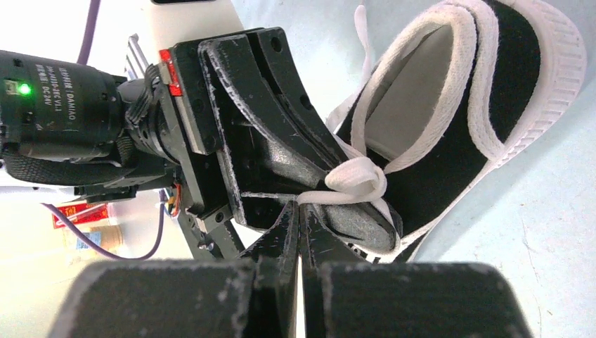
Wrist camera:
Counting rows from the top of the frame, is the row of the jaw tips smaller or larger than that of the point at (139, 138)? larger
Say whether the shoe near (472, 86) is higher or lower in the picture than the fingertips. higher
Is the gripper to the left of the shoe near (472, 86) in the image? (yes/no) yes
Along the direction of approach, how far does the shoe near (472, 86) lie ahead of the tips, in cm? 0.9 cm
